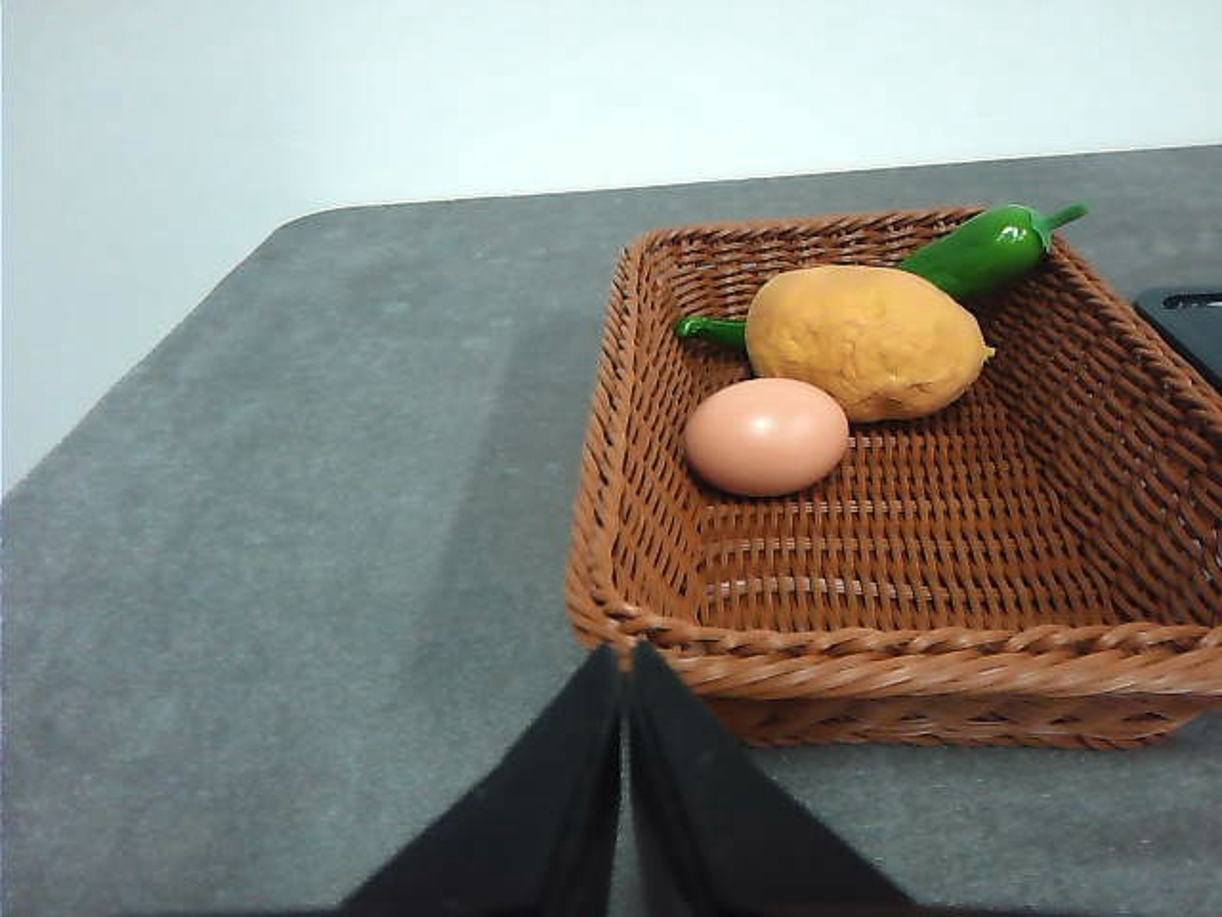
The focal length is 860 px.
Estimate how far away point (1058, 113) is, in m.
0.686
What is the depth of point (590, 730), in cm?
9.6
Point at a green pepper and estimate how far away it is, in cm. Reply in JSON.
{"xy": [1003, 239], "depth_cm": 36.4}
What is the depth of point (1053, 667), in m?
0.187
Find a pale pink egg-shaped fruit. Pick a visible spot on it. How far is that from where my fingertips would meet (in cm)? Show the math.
Where the fingertips would meet: pixel (632, 668), depth ≈ 12.3 cm
Pale pink egg-shaped fruit: pixel (760, 438), depth ≈ 30.4 cm
Forward = object depth − fingertip depth = 30.4 − 12.3 = 18.1 cm
Right of the fingertips ≈ 4.7 cm
Down from the fingertips ≈ -3.7 cm
Distance = √(forward² + right² + down²) = √(18.1² + 4.7² + (-3.7)²) = 19.1 cm
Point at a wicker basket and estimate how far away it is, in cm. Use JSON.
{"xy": [999, 577], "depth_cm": 28.5}
